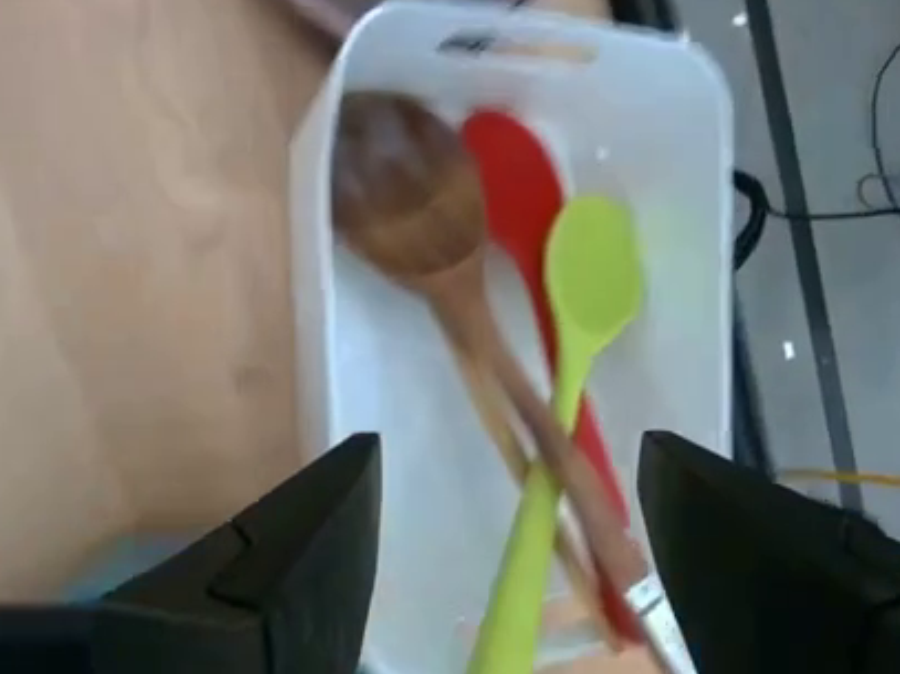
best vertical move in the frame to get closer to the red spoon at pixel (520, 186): up
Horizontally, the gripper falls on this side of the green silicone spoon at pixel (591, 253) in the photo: left
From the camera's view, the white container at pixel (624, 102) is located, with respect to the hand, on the right.
